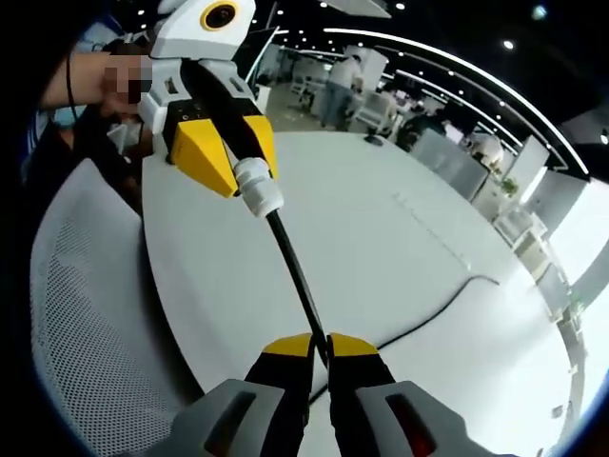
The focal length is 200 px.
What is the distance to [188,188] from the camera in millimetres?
344

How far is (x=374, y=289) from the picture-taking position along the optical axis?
0.993 ft

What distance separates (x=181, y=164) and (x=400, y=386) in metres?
0.14

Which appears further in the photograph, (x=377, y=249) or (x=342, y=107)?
(x=342, y=107)

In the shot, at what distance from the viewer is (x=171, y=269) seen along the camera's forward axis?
228 mm

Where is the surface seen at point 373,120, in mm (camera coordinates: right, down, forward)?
(846, -1651, 2434)

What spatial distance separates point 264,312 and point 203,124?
21.6cm

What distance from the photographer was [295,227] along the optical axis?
0.35m

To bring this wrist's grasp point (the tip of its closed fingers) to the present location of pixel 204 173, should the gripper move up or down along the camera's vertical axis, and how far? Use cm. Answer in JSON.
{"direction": "up", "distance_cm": 9.4}

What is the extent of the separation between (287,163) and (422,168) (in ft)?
2.44

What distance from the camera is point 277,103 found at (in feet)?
11.80

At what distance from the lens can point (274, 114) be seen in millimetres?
3125

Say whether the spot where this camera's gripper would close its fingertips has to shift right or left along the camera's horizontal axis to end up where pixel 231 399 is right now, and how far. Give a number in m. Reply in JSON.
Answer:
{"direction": "left", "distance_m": 0.030}

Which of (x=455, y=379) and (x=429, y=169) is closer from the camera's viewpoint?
(x=455, y=379)

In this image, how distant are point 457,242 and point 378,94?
2.68m

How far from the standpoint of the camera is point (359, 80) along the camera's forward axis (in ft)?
8.56

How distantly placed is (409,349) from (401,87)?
364.9 centimetres

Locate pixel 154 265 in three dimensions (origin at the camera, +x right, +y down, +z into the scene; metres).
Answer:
(-0.230, 0.041, 0.222)

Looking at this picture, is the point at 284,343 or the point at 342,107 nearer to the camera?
the point at 284,343

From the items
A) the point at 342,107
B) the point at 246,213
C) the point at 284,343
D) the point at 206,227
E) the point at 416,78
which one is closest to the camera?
the point at 284,343

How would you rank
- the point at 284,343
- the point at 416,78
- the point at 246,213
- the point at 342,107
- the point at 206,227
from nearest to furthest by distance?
the point at 284,343, the point at 206,227, the point at 246,213, the point at 342,107, the point at 416,78

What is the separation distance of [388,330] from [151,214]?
438mm

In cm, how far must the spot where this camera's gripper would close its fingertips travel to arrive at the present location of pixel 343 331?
13.9

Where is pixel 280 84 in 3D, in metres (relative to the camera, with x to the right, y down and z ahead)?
(-0.860, -3.898, 4.024)

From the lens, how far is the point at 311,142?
0.66 metres

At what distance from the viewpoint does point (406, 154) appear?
963mm

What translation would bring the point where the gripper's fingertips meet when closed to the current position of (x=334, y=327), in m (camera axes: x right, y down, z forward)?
(0.023, 0.056, 0.119)
